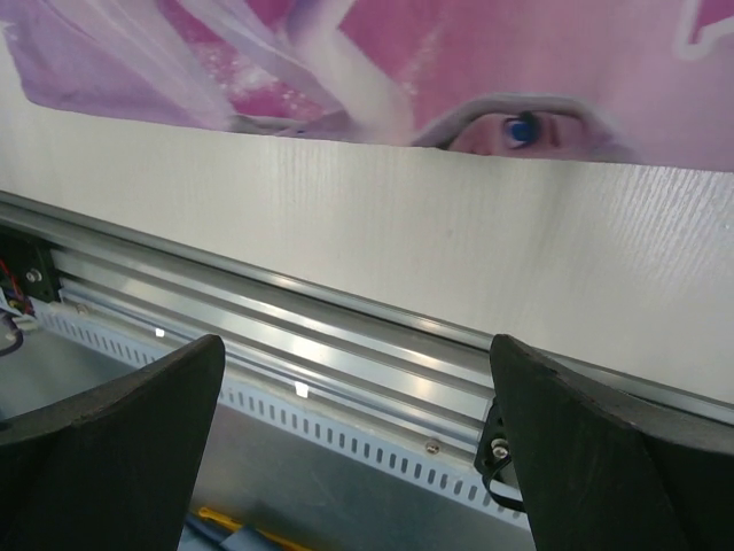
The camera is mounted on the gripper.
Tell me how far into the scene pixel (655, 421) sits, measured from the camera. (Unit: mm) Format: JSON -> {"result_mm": 78}
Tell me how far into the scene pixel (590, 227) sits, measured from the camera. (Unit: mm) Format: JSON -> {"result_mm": 214}
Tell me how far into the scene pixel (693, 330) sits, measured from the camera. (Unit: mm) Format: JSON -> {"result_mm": 218}
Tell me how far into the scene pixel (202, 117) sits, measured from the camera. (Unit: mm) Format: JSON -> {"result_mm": 273}
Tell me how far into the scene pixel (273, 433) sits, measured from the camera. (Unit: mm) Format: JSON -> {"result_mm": 397}
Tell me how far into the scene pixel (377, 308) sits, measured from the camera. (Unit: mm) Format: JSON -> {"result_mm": 292}
